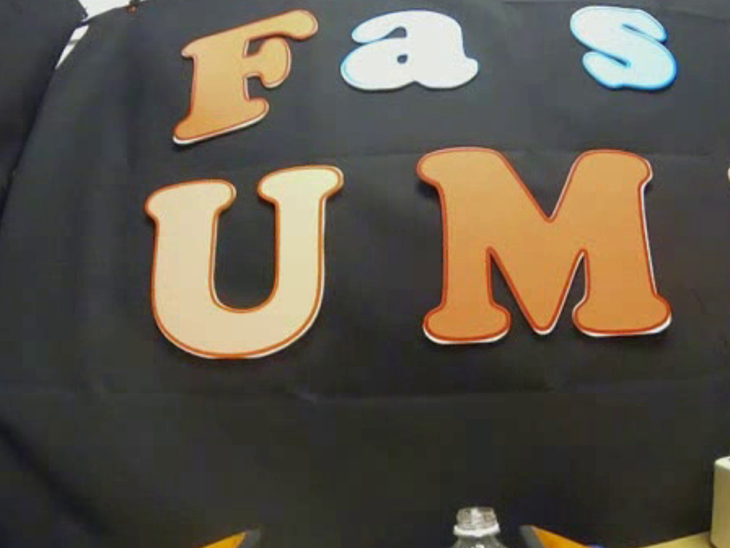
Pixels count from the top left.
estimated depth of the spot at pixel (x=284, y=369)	59.8 cm.
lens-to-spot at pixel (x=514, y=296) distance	61.3 cm.
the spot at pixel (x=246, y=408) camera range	59.0 cm.
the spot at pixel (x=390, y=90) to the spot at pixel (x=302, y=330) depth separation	10.6 cm.
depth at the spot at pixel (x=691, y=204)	64.2 cm.
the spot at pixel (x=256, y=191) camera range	67.7 cm.
